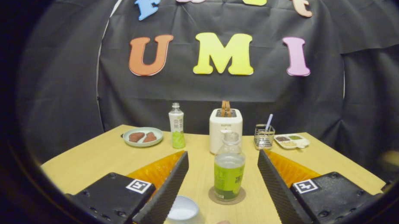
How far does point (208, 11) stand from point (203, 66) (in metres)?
0.45

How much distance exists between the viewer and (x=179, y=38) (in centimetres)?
73.4

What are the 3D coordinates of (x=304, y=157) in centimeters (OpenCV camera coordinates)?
(41.0, 23.7, 41.9)

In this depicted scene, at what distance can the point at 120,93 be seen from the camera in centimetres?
85.0

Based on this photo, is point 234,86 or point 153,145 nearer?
point 153,145

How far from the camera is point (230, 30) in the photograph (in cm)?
69.0

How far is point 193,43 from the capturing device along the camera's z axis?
0.74 meters

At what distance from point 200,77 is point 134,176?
2.417 ft

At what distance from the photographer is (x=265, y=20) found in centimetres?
63.1

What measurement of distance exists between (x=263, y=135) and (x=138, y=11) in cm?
128.8

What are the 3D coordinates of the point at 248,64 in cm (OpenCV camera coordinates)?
(27.2, -31.0, 71.8)

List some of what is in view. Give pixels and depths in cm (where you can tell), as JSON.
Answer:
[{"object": "clear bottle", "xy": [228, 168]}, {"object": "small snack tray", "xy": [291, 140], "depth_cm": 56.5}, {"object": "white toaster", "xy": [225, 125], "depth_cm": 49.8}, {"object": "round brown coaster", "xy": [226, 201]}, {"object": "wire holder", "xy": [264, 136]}, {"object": "small white cup", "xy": [183, 212]}]

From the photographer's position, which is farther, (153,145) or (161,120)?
(161,120)

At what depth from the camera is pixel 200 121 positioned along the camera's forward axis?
2.686ft

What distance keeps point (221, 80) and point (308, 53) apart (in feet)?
2.06

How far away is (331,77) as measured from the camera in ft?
1.94

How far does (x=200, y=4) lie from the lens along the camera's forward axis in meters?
0.66

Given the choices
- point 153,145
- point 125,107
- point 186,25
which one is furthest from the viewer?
point 125,107
